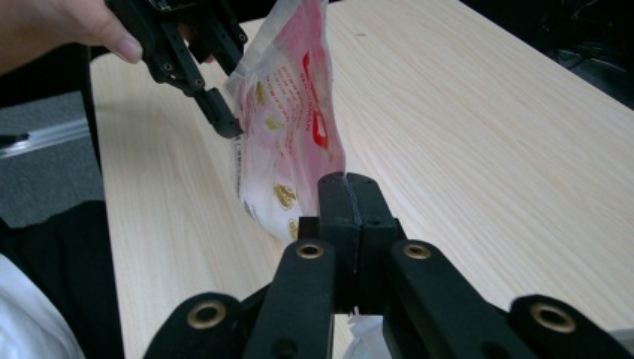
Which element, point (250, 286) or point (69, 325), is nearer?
point (250, 286)

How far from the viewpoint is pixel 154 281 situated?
0.268m

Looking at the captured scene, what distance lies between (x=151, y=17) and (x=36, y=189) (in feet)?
3.828

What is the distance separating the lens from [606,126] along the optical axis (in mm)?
382

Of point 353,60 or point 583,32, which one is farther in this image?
point 583,32

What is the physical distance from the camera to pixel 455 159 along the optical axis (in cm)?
35.0

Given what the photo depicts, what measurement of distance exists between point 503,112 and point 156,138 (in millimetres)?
410

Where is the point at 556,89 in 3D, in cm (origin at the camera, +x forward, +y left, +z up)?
(42.2, -31.5, 11.8)

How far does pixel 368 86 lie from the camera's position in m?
0.422

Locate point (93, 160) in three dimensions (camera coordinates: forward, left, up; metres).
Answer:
(1.121, 0.775, 0.064)

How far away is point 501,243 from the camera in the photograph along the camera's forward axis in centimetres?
29.2

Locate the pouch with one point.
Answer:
[289,127]

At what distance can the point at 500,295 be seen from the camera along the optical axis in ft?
0.866

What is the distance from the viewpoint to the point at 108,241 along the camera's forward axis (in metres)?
0.372

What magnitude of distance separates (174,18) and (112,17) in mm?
38

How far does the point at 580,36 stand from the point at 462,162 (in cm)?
175.0

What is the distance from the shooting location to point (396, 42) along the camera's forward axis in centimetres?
48.4

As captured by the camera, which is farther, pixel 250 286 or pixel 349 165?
pixel 349 165
